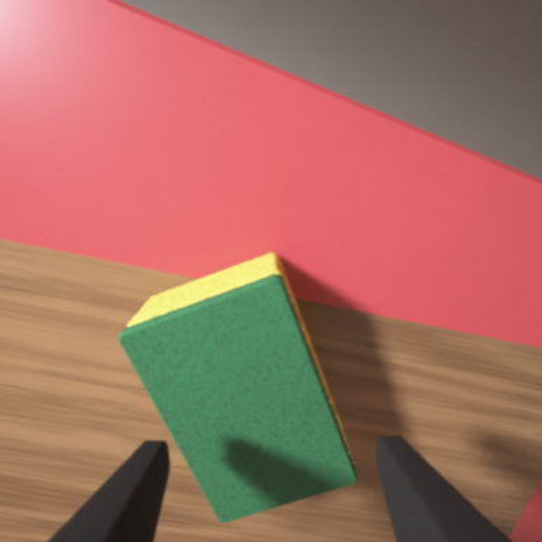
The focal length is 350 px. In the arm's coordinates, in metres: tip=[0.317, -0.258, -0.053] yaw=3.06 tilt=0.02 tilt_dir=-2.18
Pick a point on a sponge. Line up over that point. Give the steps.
Sponge: pixel (242, 388)
Spot straight below the gripper: (271, 413)
Offset right in the image ≈ -0.010 m
Offset up in the image ≈ 0.010 m
Image right, in the arm's axes = (cos(yaw), sin(yaw)) = (cos(3.06), sin(3.06)) = (-0.997, 0.082)
Image up, in the arm's axes = (-sin(yaw), cos(yaw)) = (-0.082, -0.997)
Move = offset right * image right + offset up * image up = -0.010 * (-0.997, 0.082) + 0.010 * (-0.082, -0.997) = (0.009, -0.011) m
New position = tip + move = (0.317, -0.258) + (0.009, -0.011) = (0.326, -0.269) m
Distance to move = sqrt(0.009^2 + (-0.011)^2) = 0.014 m
Lined up before the move (within 0.02 m)? 0.014 < 0.02, so yes
